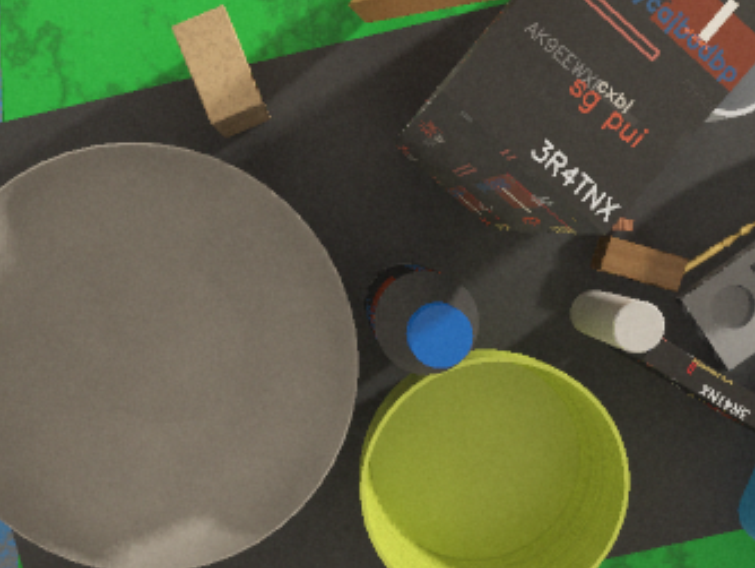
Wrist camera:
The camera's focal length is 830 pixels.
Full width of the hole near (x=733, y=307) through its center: 1.2 inches
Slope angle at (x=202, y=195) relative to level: 41°
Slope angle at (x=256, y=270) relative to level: 29°
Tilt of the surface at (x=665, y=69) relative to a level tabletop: 0°
